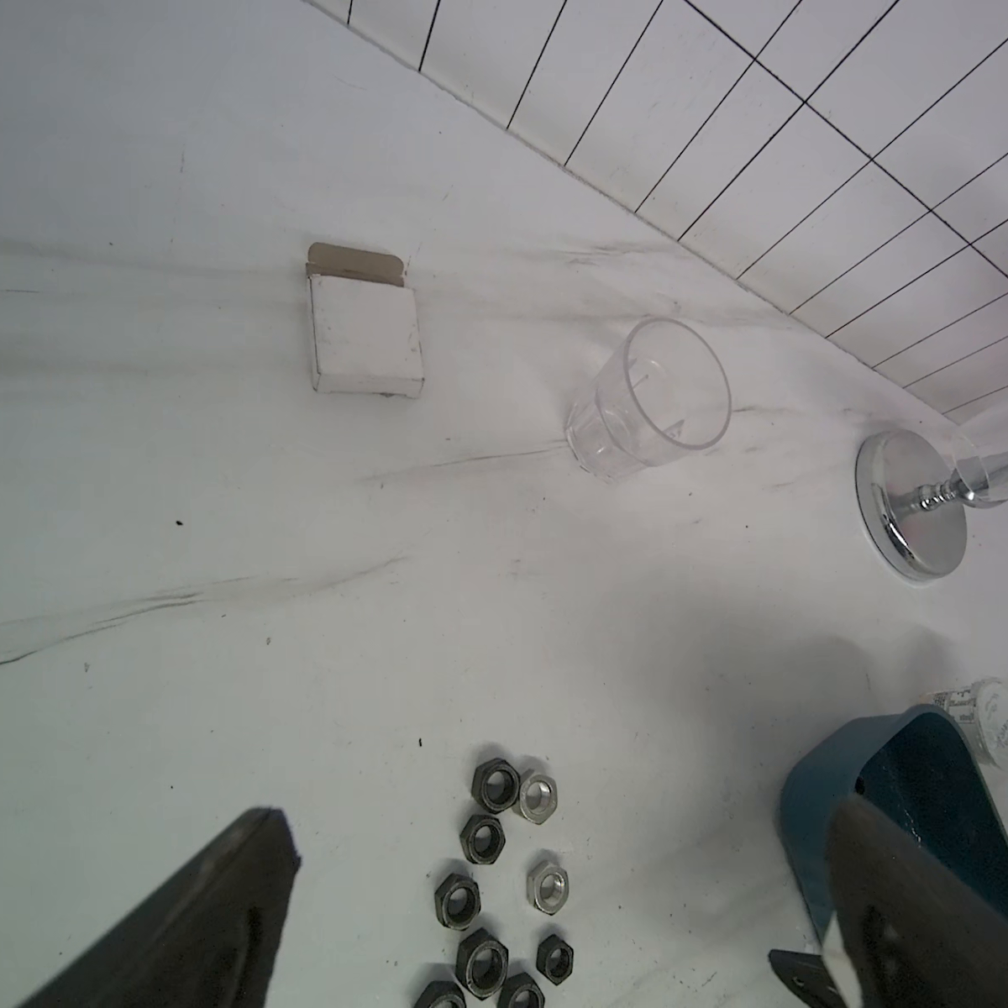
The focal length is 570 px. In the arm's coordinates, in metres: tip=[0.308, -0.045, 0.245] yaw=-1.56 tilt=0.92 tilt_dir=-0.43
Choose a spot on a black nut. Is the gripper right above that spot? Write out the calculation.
Black nut: pixel (483, 953)
Spot straight below the gripper: (312, 754)
Gap right in the picture ≈ 0.094 m
Gap up in the picture ≈ -0.092 m
Picture right, in the arm's axes = (cos(yaw), sin(yaw)) = (cos(-1.56), sin(-1.56)) = (0.011, -1.000)
Picture up, in the arm's axes = (-sin(yaw), cos(yaw)) = (1.000, 0.011)
Move = gap right × picture right + gap up × picture up = 0.094 × (0.011, -1.000) + (-0.092) × (1.000, 0.011) = (-0.091, -0.095) m
Target = tip + move = (0.308, -0.045) + (-0.091, -0.095) = (0.217, -0.140) m
Distance to move = √((-0.091)² + (-0.095)²) = 0.132 m
Lined up (within 0.02 m)? 0.132 ≥ 0.02, so no
